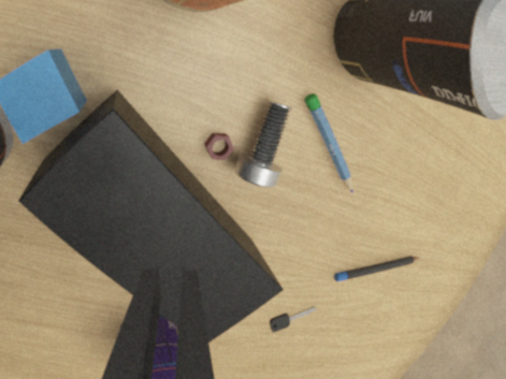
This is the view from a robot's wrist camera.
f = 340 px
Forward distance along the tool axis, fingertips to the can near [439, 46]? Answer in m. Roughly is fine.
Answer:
0.06m or so.
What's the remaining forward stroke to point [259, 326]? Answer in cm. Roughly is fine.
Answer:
Close to 13cm.
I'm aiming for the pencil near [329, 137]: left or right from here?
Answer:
right
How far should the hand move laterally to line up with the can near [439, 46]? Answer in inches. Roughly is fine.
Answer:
From here, 5in right.
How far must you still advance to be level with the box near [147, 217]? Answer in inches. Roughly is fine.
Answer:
The box near [147, 217] is 2in ahead.
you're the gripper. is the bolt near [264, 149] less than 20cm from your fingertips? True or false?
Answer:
True
